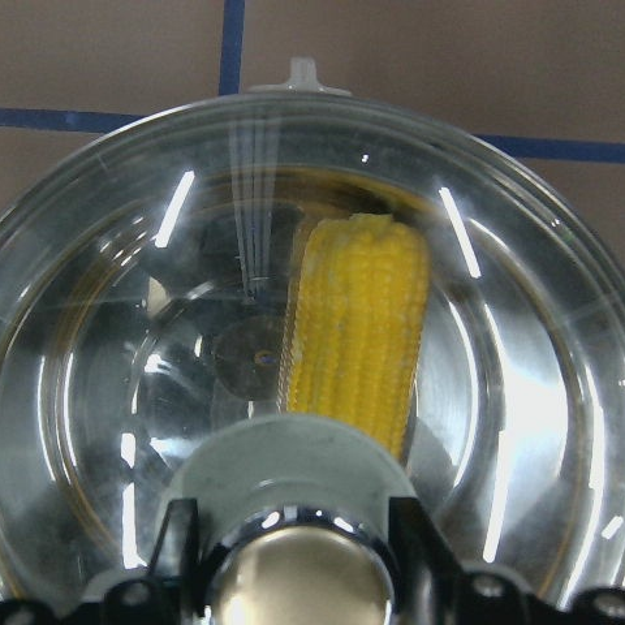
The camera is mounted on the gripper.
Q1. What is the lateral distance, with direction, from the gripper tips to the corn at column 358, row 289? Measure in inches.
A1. 1.1 inches right.

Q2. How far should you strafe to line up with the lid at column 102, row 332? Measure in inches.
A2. 2.9 inches left.

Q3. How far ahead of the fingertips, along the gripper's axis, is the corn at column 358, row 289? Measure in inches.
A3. 2.8 inches.

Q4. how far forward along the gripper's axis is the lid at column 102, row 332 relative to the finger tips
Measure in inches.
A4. 4.1 inches.

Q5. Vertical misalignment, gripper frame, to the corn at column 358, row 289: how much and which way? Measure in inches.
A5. 2.4 inches up.

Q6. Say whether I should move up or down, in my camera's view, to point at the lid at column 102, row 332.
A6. Up.

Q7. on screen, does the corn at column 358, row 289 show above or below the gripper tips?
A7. Above.

